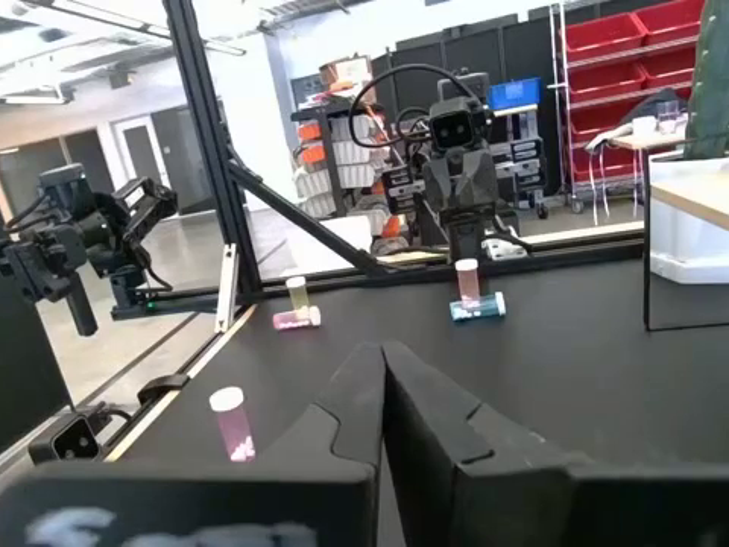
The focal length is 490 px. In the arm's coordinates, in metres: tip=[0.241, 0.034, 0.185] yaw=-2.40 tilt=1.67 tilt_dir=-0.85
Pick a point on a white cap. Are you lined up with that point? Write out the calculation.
White cap: pixel (228, 397)
Spot straight below the gripper: below the image
Gap right in the image ≈ -0.123 m
Gap up in the image ≈ 0.261 m
Image right, in the arm's axes = (cos(yaw), sin(yaw)) = (cos(-2.40), sin(-2.40)) = (-0.737, -0.675)
Image up, in the arm's axes = (-sin(yaw), cos(yaw)) = (0.675, -0.737)
Move = gap right · image right + gap up · image up = -0.123 · (-0.737, -0.675) + 0.261 · (0.675, -0.737) = (0.267, -0.109) m
Target = tip + move = (0.241, 0.034) + (0.267, -0.109) = (0.508, -0.075) m
Distance to move = √(0.267² + (-0.109)²) = 0.288 m
Lined up (within 0.02 m)? 0.288 ≥ 0.02, so no
